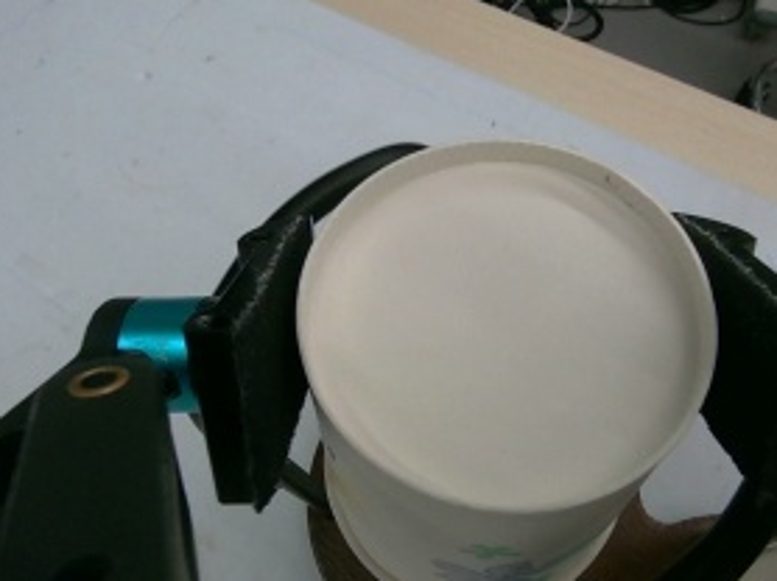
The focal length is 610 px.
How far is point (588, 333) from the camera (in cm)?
8.4
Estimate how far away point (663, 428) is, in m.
0.078
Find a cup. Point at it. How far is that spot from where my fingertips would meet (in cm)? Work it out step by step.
Where the fingertips would meet: at (489, 328), depth ≈ 11.2 cm
Cup: at (510, 322), depth ≈ 8.4 cm
Forward = object depth - fingertip depth = 8.4 - 11.2 = -2.8 cm
Right of the fingertips ≈ 0.1 cm
Down from the fingertips ≈ -0.2 cm
Straight-line distance = √(forward² + right² + down²) = √((-2.8)² + 0.1² + (-0.2)²) = 2.8 cm
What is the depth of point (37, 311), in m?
0.242
